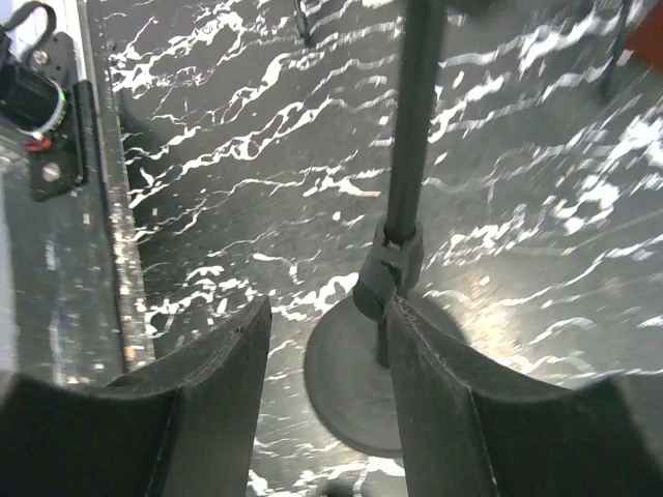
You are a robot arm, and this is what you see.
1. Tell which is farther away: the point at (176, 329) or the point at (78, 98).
Farther: the point at (78, 98)
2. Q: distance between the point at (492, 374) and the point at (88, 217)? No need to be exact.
444 mm
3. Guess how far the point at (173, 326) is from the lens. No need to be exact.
Its depth is about 362 mm.
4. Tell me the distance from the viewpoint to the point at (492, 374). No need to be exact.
Looks like 78 mm.
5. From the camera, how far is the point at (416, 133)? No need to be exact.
That's 123 mm.
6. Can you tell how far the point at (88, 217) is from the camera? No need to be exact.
415 mm from the camera.
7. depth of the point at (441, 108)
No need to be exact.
Estimated at 332 mm.
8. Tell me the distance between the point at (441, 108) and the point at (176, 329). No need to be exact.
Estimated: 297 mm.
